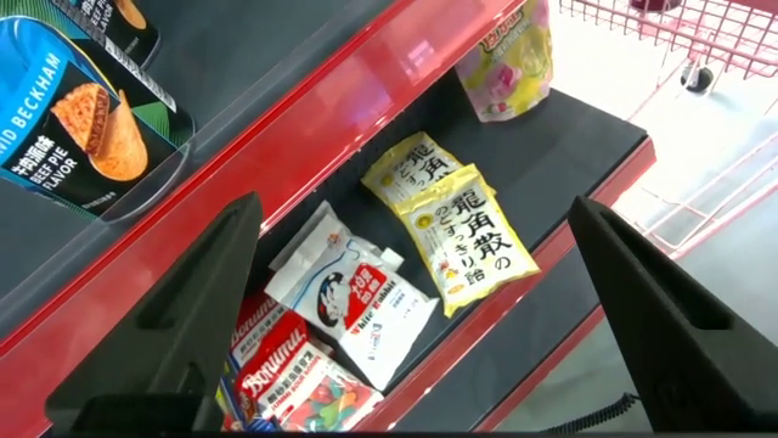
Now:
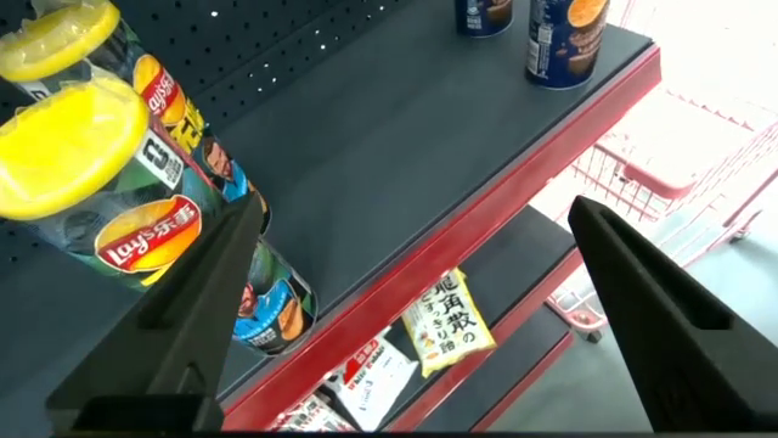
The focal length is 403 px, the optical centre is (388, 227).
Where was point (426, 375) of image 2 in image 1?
[449, 314]
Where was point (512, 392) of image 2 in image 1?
[566, 343]
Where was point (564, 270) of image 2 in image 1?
[630, 172]
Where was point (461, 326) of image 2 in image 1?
[492, 250]
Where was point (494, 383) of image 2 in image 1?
[543, 334]
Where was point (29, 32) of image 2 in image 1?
out of view
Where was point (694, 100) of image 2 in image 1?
out of view
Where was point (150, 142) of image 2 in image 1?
out of view
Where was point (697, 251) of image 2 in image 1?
out of view
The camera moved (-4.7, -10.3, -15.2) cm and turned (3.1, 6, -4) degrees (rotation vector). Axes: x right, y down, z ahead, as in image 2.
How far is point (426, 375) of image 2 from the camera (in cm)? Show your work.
Match in image 1: (449, 314)
Lens distortion: small
With the camera's turn undone = (449, 314) rotated by (-3.1, -6, 4) degrees = (400, 339)
Disparity in y = 339 - 375 = -36 px
Pixels from centre = 339 - 227 = 112 px
Depth = (focal length * move down - pixels from centre * move ahead) / disparity = (403 * (-10.3) - 112 * (-15.2)) / (-36) = (-4150.9 - (-1702.4)) / (-36) = -2448.5 / (-36) = 68.0 cm
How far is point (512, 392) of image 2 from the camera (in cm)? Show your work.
Match in image 1: (566, 343)
Lens distortion: small
With the camera's turn undone = (566, 343) rotated by (-3.1, -6, 4) degrees = (511, 373)
Disparity in y = 373 - 392 = -19 px
Pixels from centre = 373 - 227 = 146 px
Depth = (focal length * move down - pixels from centre * move ahead) / disparity = (403 * (-10.3) - 146 * (-15.2)) / (-19) = (-4150.9 - (-2219.2)) / (-19) = -1931.7 / (-19) = 101.7 cm
